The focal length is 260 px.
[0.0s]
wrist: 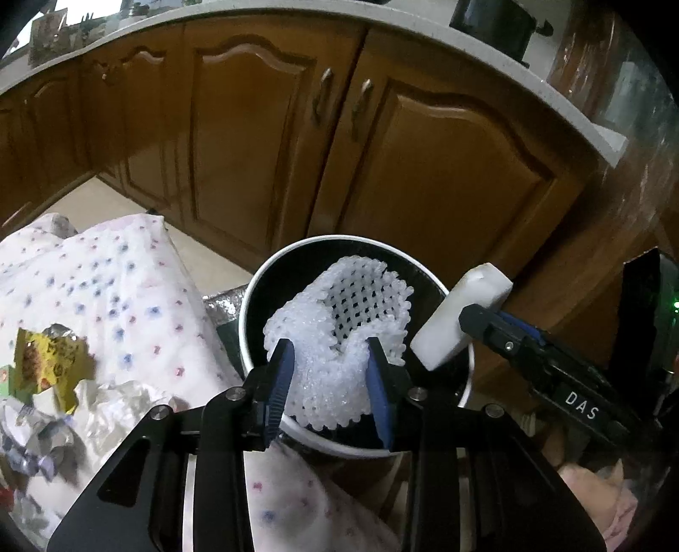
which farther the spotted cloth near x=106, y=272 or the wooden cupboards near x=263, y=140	The wooden cupboards
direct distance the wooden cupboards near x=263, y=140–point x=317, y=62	20.7 centimetres
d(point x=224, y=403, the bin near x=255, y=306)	12.6 centimetres
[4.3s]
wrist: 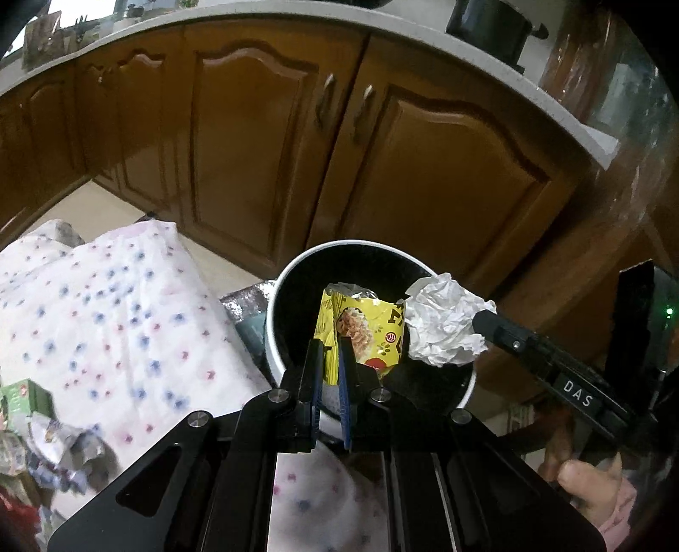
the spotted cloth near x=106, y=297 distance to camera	18.2 centimetres
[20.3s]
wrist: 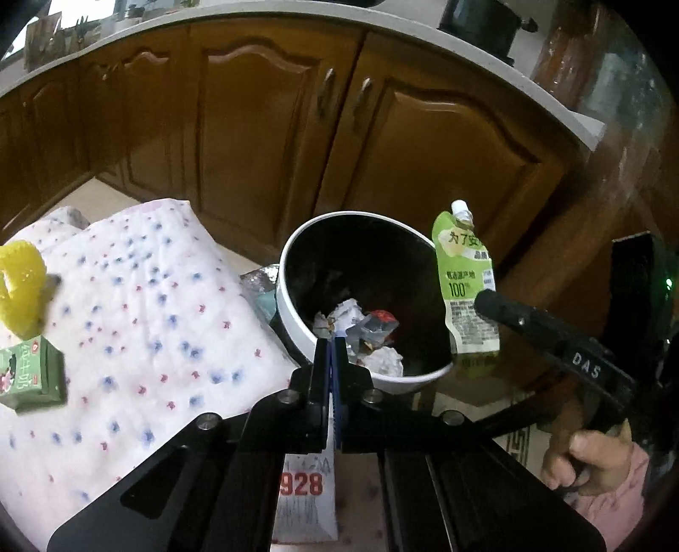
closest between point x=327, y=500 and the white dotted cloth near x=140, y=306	Point x=327, y=500
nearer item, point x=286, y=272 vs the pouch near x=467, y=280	The pouch near x=467, y=280
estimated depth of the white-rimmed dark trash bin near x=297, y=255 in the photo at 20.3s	25.9 centimetres
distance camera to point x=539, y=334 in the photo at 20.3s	11.6 centimetres
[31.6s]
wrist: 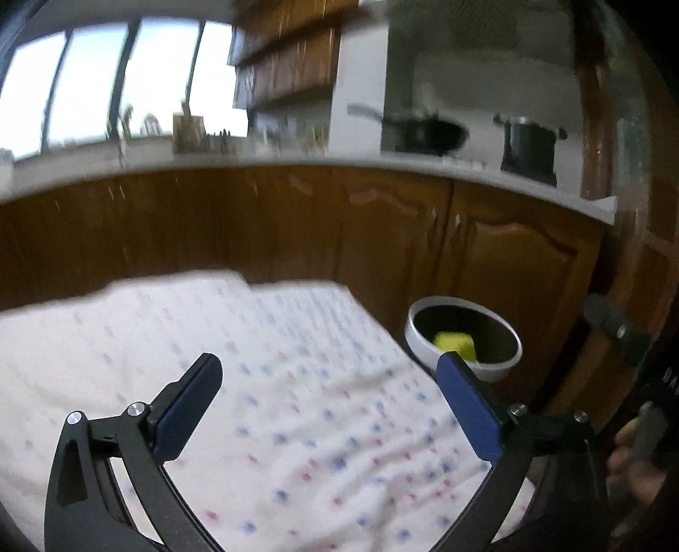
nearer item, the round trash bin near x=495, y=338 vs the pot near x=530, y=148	The round trash bin
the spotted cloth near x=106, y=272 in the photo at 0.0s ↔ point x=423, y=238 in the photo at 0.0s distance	51.3 centimetres
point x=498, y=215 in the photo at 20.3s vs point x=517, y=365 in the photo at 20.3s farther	Point x=517, y=365 in the photo at 20.3s
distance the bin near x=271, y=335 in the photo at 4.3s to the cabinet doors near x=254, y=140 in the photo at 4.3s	48.3 centimetres
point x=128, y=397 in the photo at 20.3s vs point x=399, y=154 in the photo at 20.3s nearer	Point x=128, y=397 in the photo at 20.3s
